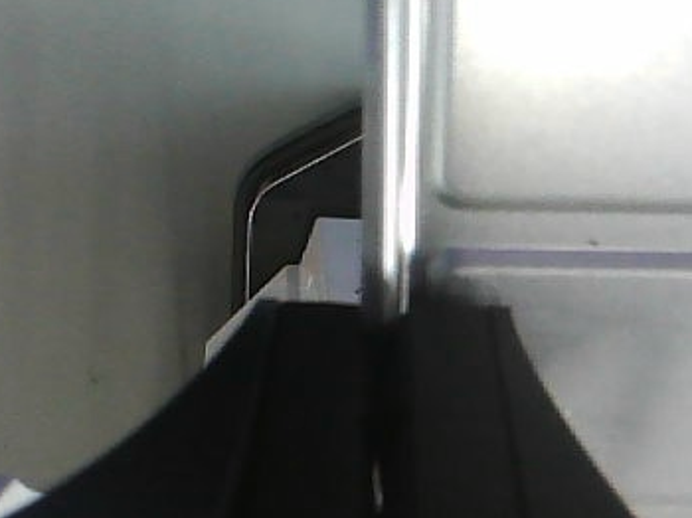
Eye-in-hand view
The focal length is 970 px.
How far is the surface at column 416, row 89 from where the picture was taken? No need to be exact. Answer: 5 in.
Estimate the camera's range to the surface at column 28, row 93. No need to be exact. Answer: 38 in.
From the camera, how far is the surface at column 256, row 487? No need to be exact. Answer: 3 in.
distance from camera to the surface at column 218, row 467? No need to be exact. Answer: 3 in.
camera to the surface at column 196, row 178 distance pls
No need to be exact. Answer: 39 in.
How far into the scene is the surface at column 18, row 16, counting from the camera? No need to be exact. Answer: 37 in.
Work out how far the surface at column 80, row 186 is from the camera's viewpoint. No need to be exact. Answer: 39 in.
